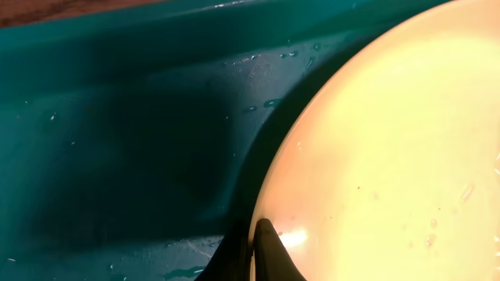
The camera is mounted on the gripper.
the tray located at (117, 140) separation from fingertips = 0.057 meters.
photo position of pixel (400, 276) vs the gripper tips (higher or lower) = Lower.
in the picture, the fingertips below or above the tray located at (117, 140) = Below.
